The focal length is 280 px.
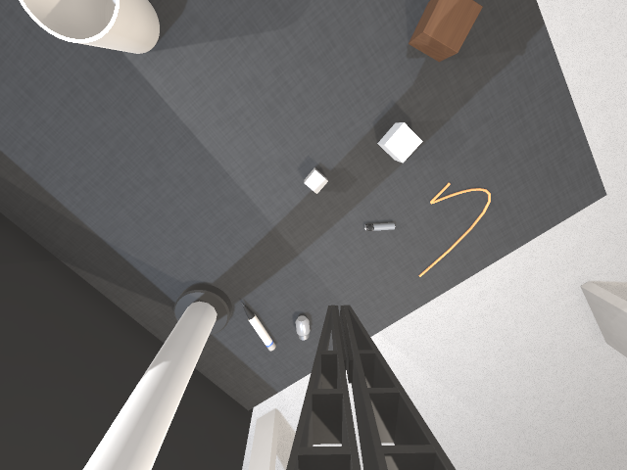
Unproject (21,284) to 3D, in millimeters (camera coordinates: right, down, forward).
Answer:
(-391, 66, 369)

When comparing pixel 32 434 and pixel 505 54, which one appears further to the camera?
pixel 505 54

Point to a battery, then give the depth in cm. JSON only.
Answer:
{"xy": [379, 226], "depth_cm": 41.7}

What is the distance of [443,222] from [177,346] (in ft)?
1.356

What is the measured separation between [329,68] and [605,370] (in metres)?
2.471

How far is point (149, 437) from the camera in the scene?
0.247 meters

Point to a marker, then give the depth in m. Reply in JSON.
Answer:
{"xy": [260, 328], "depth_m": 0.473}

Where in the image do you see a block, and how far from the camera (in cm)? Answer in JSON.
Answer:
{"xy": [315, 180], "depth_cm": 37.5}

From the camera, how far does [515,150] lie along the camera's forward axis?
39.2cm

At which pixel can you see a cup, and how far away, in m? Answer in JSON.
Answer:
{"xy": [93, 17], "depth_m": 0.305}

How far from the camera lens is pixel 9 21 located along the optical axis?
321 mm

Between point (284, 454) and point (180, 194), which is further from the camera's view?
point (284, 454)

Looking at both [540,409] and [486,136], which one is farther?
[540,409]

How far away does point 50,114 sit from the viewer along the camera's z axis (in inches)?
14.04

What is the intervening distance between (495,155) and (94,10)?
52.7 centimetres

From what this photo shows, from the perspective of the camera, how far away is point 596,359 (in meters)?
1.666

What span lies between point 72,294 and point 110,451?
289mm

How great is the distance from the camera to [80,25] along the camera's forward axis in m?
0.286

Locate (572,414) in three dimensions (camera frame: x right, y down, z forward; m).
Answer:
(1.725, 1.197, 1.837)

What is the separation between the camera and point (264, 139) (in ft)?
1.234

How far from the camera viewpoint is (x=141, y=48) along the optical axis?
31.7 centimetres

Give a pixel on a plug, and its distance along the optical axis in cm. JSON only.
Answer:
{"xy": [303, 327], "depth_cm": 46.3}
